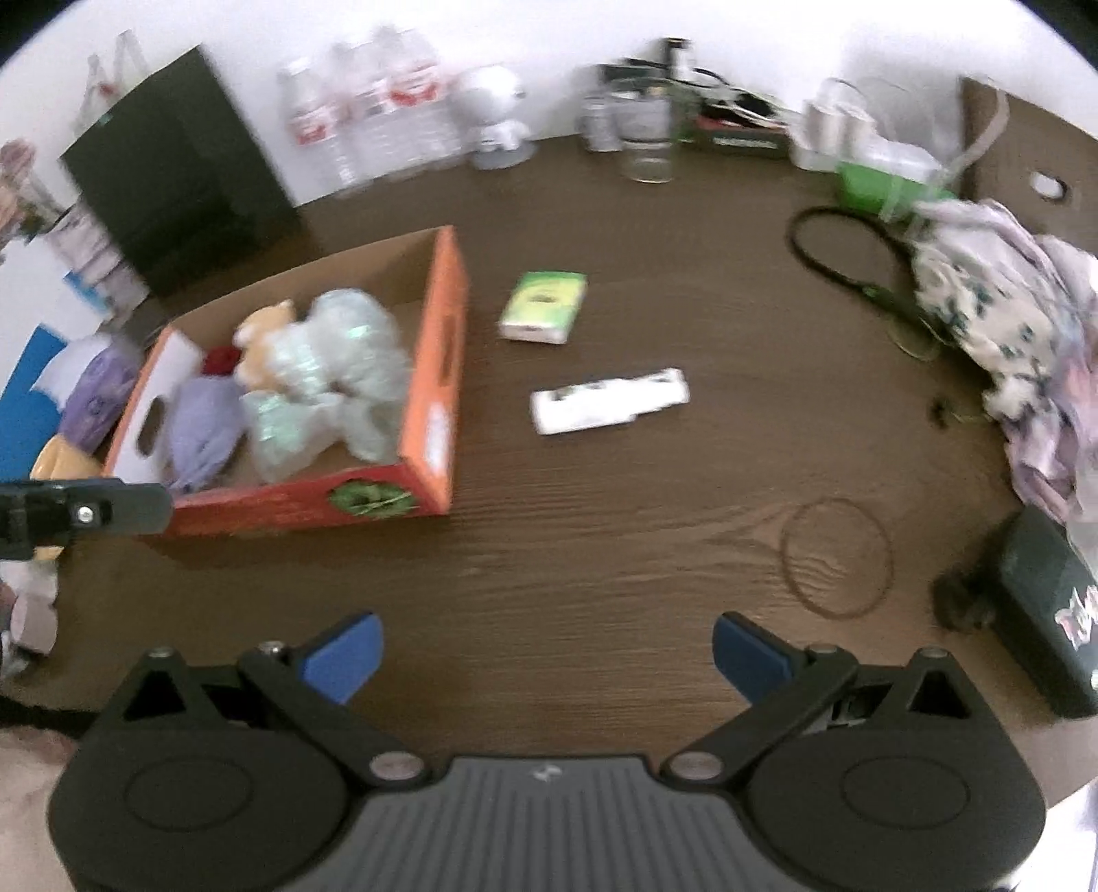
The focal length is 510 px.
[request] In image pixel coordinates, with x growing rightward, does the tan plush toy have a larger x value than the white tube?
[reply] No
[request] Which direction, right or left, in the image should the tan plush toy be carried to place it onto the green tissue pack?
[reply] Right
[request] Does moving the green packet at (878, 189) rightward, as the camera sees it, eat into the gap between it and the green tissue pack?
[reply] No
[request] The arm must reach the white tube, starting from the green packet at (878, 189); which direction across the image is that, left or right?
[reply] Left
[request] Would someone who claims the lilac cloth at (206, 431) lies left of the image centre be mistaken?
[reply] No
